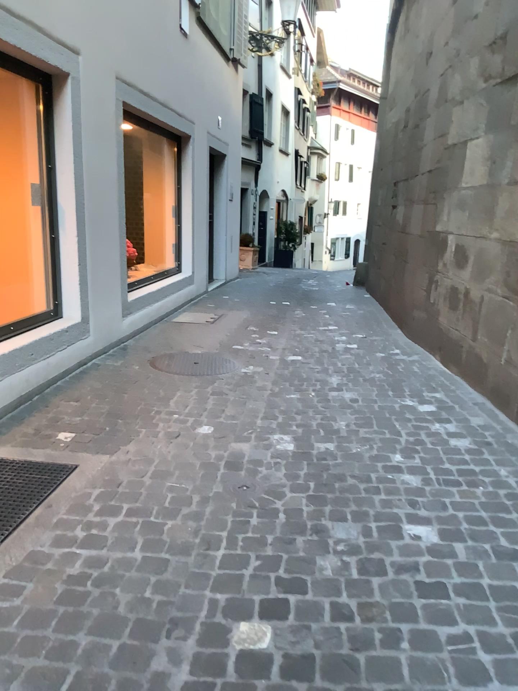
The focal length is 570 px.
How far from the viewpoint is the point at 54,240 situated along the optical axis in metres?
4.12

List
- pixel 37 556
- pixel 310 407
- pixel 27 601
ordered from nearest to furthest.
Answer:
pixel 27 601 < pixel 37 556 < pixel 310 407

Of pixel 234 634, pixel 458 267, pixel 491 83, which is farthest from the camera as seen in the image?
pixel 458 267

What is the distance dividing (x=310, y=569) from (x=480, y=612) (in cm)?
55

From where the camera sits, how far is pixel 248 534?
218 cm

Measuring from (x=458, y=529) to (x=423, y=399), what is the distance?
5.05ft

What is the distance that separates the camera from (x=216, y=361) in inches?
180

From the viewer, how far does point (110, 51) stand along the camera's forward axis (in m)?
4.50

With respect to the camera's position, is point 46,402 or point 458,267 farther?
point 458,267

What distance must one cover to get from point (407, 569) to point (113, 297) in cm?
356

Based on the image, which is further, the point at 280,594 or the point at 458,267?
the point at 458,267

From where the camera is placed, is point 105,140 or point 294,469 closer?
point 294,469

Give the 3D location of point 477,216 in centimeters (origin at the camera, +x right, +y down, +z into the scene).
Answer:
(153, -85, 400)

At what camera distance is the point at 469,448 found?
2.92 m

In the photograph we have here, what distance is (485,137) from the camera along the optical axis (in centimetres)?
390

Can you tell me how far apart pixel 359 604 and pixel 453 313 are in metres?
3.02

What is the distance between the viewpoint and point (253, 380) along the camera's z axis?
13.5 ft

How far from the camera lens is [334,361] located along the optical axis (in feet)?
15.1

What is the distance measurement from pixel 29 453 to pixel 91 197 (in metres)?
2.32

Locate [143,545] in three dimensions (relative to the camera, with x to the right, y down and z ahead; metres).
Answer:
(-0.42, 0.76, 2.10)

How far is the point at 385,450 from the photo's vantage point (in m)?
2.91

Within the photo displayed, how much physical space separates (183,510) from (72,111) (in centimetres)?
300

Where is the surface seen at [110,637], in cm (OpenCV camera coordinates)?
(-43, 86, 165)
